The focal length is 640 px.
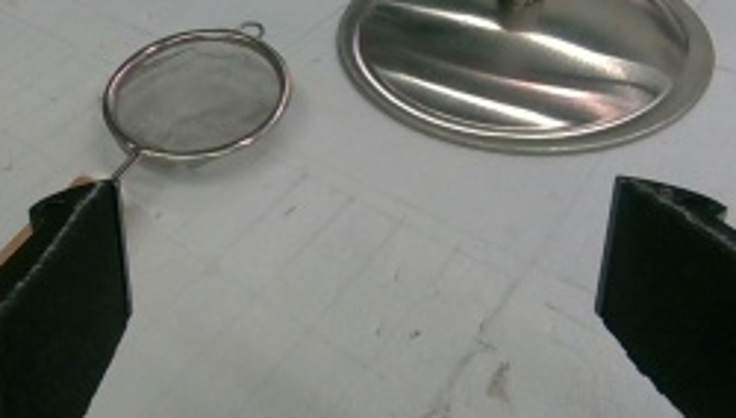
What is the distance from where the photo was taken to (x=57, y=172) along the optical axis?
0.741 feet

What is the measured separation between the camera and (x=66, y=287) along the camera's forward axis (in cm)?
7.6

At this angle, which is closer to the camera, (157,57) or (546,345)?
(546,345)

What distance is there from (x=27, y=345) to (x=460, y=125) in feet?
0.604

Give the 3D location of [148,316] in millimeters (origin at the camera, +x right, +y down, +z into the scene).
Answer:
(-65, 32, 184)

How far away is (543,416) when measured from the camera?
16.4cm

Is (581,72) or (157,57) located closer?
(581,72)

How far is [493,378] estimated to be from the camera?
0.561 feet

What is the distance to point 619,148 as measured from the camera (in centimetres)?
22.7

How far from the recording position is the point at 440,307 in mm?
186

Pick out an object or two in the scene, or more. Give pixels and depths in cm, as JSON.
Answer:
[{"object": "strainer", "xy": [195, 95], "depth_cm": 25.4}]

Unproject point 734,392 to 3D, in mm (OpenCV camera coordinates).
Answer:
(42, 21, 80)

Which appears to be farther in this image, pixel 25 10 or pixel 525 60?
pixel 25 10

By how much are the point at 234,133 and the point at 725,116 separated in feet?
0.574

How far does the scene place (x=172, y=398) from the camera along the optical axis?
6.57 inches

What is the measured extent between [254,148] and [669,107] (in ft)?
0.483

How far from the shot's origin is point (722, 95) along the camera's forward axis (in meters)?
0.245
